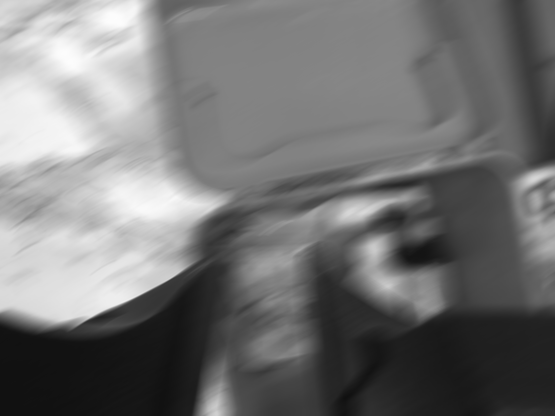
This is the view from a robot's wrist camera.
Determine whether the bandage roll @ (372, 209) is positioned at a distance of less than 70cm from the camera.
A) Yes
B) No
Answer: A) Yes
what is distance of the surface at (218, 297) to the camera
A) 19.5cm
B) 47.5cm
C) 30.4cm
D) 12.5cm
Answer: D) 12.5cm
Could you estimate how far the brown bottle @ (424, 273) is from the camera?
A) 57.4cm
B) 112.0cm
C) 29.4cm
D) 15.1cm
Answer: C) 29.4cm
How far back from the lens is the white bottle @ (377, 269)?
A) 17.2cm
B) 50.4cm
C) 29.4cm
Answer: C) 29.4cm
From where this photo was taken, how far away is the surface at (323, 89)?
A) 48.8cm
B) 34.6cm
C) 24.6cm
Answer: C) 24.6cm
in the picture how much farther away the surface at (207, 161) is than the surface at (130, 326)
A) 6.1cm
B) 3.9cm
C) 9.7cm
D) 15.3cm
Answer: D) 15.3cm
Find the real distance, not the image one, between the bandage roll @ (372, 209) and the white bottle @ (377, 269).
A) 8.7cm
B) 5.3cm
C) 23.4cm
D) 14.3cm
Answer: B) 5.3cm
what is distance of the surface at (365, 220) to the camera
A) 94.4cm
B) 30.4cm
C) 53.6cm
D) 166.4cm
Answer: B) 30.4cm
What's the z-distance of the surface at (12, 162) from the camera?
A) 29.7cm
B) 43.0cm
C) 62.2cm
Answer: A) 29.7cm
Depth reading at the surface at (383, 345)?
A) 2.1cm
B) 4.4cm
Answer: B) 4.4cm
